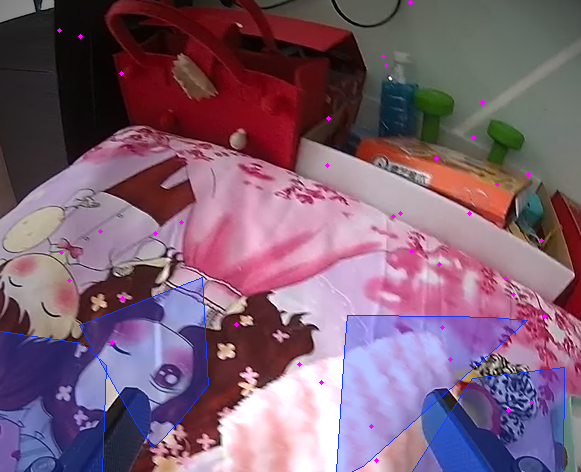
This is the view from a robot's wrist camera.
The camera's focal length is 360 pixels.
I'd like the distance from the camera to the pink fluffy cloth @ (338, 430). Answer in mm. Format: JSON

{"answer_mm": 151}

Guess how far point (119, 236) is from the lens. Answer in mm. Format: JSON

{"answer_mm": 295}

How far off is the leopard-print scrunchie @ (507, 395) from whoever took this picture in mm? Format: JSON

{"answer_mm": 210}

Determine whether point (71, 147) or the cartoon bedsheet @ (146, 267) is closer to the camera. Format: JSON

{"answer": "cartoon bedsheet @ (146, 267)"}

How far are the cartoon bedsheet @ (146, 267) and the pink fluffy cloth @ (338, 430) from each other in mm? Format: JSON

{"answer_mm": 208}

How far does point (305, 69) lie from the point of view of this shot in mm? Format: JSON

{"answer_mm": 404}

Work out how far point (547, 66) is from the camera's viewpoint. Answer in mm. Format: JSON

{"answer_mm": 482}

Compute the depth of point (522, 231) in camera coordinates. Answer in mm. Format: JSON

{"answer_mm": 499}

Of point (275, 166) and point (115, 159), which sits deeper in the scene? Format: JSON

{"answer": "point (275, 166)"}

